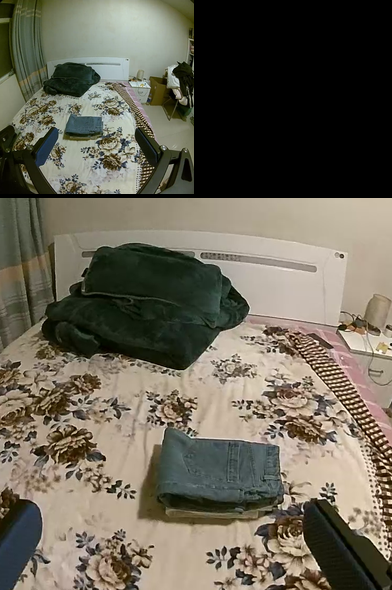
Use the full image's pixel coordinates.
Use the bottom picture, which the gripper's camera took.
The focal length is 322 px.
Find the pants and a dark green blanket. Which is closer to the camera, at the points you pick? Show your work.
Pants: at (219, 471), depth ≈ 79.1 cm
Dark green blanket: at (142, 309), depth ≈ 136.5 cm
Depths: 79.1 < 136.5
Closer: pants
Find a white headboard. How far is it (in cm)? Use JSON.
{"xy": [273, 282], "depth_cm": 173.8}
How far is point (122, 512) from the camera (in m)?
0.801
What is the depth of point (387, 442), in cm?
96.4
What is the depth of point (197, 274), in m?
1.552
